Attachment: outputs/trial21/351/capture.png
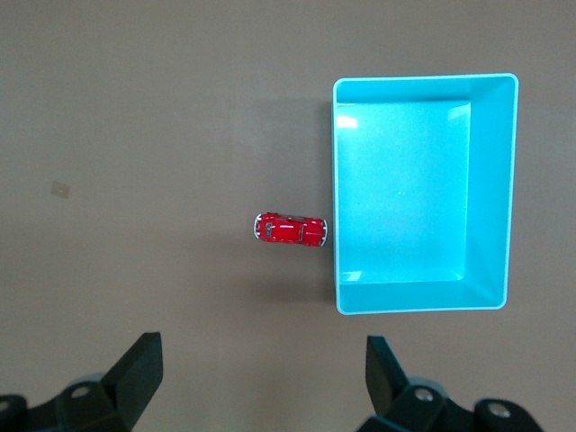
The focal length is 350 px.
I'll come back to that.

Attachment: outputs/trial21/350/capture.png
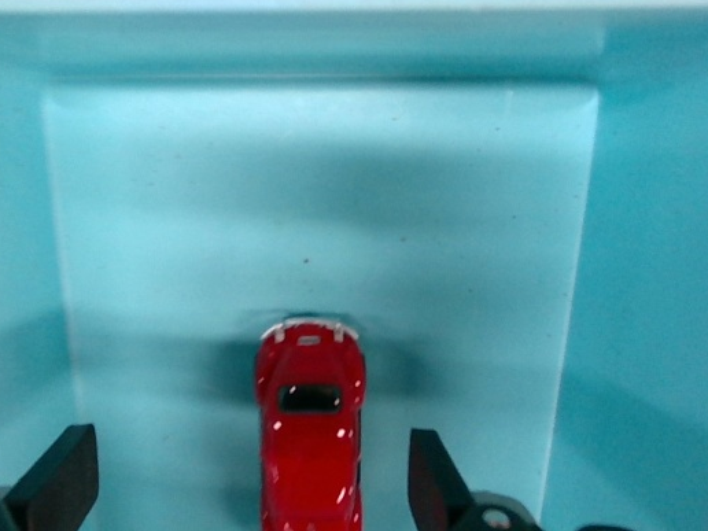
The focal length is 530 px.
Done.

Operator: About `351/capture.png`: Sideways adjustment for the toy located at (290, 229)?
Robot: Roughly 1.4 cm to the right.
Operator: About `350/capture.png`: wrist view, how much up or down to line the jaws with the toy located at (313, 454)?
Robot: 2.2 cm down in the tool frame.
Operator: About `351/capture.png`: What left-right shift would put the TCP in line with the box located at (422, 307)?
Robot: Roughly 20.4 cm to the right.
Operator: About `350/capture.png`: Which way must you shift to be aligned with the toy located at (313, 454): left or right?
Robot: Right.
